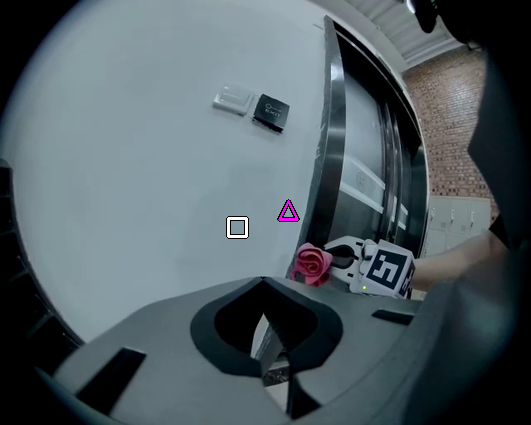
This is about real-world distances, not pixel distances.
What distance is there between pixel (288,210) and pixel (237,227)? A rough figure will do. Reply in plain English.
The estimated distance from pixel (237,227) to pixel (288,210) is 13 centimeters.
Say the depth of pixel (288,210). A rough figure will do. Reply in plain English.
From the lens, pixel (288,210) is about 31 centimeters away.
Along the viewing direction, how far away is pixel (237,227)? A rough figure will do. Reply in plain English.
The distance between the lens and pixel (237,227) is 28 centimeters.
